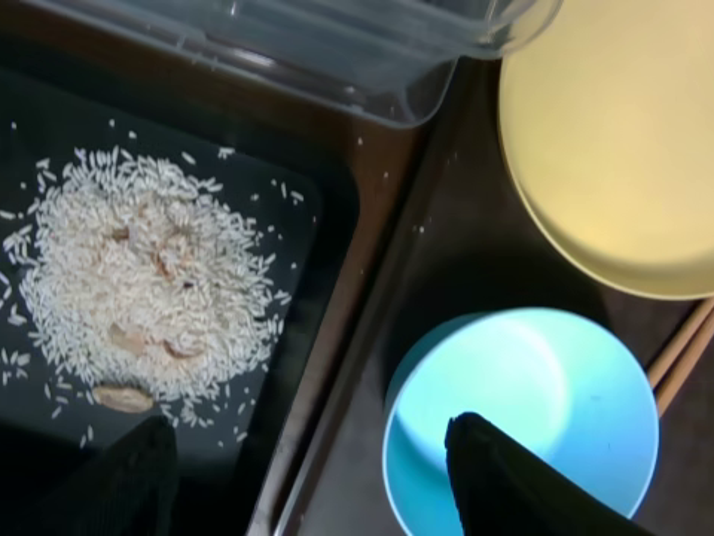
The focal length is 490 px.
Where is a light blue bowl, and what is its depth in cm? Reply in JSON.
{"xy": [531, 367], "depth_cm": 24.2}
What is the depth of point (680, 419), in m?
0.256
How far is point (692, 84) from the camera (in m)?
0.235
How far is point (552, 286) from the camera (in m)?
0.242
